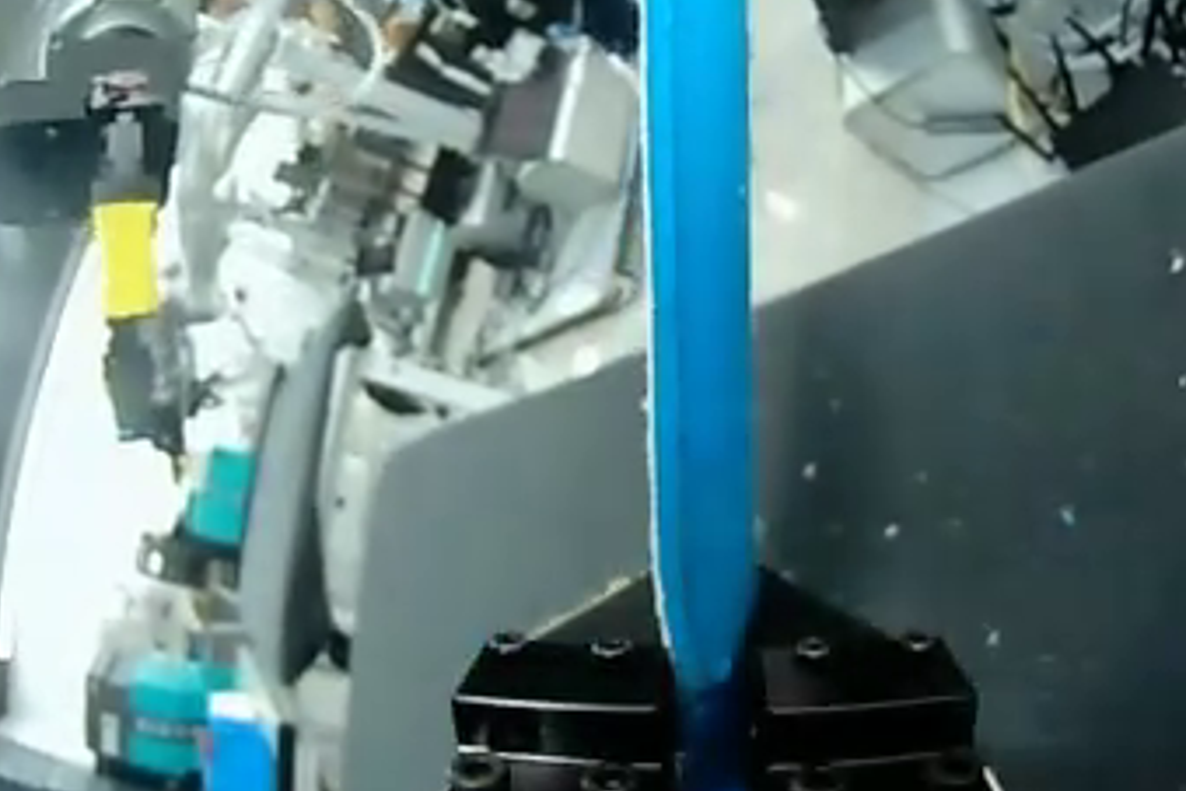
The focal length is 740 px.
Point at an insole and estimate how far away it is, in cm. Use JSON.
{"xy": [697, 257], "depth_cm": 7.8}
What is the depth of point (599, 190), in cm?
199.3
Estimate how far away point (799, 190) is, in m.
1.52
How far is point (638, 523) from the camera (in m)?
0.29
